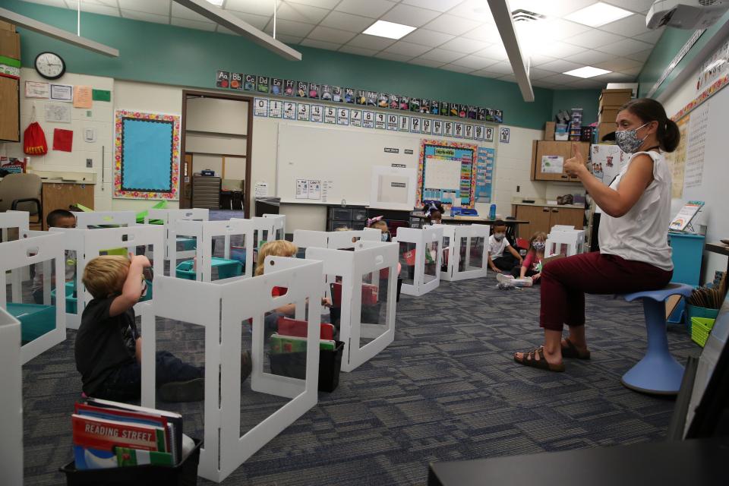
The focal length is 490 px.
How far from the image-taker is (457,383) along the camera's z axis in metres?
2.26

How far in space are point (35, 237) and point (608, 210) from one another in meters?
2.66

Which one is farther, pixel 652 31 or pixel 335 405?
pixel 652 31

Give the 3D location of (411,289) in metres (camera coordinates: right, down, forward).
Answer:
(0.40, 0.40, 4.14)

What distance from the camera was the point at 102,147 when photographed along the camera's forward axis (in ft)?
20.8

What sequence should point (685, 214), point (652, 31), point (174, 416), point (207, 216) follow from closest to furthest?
point (174, 416)
point (685, 214)
point (207, 216)
point (652, 31)

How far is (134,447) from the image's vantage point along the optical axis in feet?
3.80

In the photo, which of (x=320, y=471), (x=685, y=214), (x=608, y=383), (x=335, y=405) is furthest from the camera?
(x=685, y=214)

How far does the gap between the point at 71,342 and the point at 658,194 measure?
294 cm

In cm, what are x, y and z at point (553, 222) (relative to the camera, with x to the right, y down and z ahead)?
(323, -34, 834)

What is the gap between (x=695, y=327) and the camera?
10.1ft

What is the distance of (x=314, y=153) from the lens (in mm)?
7340

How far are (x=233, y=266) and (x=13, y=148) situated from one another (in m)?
3.89

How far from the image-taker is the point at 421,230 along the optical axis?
4012mm

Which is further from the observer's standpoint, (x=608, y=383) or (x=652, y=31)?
(x=652, y=31)

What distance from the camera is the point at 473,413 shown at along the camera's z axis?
1949mm

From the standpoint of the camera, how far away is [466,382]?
89.6 inches

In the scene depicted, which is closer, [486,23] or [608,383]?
[608,383]

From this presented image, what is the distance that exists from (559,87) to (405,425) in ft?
27.5

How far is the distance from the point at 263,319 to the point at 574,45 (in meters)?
6.30

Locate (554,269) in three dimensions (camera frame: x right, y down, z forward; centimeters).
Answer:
(89, 13, 229)

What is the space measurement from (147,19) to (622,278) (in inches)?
256

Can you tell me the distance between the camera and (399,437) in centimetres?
172
